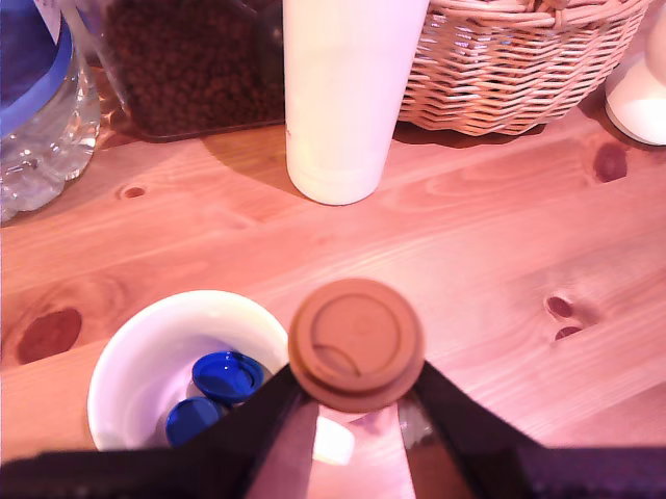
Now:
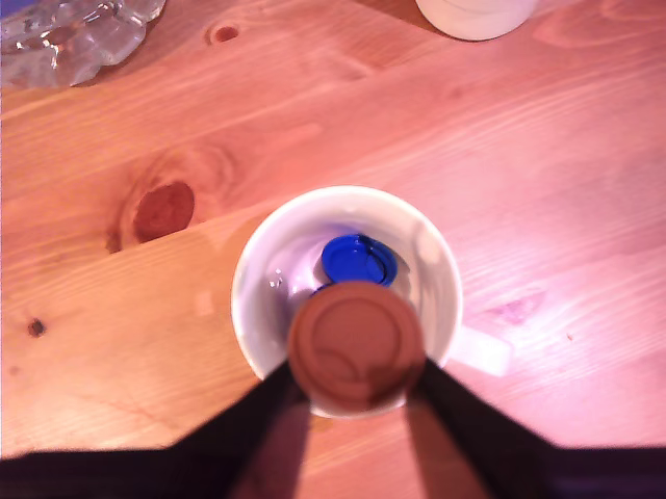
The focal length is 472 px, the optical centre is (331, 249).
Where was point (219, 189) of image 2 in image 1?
[107, 315]
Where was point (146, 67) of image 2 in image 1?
[59, 214]
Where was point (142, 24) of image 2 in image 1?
[59, 180]
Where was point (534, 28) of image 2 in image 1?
[378, 198]
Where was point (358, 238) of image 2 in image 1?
[230, 354]
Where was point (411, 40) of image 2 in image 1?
[286, 202]
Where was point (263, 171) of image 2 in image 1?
[152, 299]
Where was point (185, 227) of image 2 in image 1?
[68, 349]
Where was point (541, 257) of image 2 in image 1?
hidden
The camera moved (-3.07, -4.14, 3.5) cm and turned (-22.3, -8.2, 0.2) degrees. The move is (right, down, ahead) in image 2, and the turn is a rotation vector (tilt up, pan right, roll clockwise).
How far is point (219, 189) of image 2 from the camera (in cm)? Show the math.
Match in image 1: (107, 315)
Lens distortion: small
With the camera's turn undone = (107, 315) rotated by (22.3, 8.2, -0.2) degrees = (182, 130)
Disparity in y = 130 − 189 = -59 px
Pixels from centre = 130 − 249 = -119 px
Depth = (focal length × move down − pixels from centre × move ahead) ÷ disparity = (472 × (-4.14) − (-119) × 3.5) ÷ (-59) = (-1954.08 − (-416.5)) ÷ (-59) = -1537.58 ÷ (-59) = 26.1 cm
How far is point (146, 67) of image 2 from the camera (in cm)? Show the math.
Match in image 1: (59, 214)
Lens distortion: small
With the camera's turn undone = (59, 214) rotated by (22.3, 8.2, -0.2) degrees = (119, 24)
Disparity in y = 24 − 67 = -43 px
Pixels from centre = 24 − 249 = -225 px
Depth = (focal length × move down − pixels from centre × move ahead) ÷ disparity = (472 × (-4.14) − (-225) × 3.5) ÷ (-43) = (-1954.08 − (-787.5)) ÷ (-43) = -1166.58 ÷ (-43) = 27.1 cm
